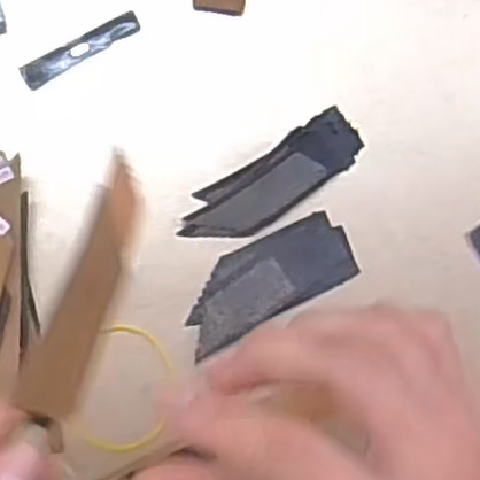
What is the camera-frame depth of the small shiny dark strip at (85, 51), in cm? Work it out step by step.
Edges: (23, 81), (139, 20)
Physical size across the line of sight ≈ 5.4 cm
Size in pixels = √((139 - 23)² + (81 - 20)²) = 131 px
Focal length ≈ 860 px
Depth = focal length · physical size / size in pixels = 860 · 5.4 / 131 = 35.5 cm
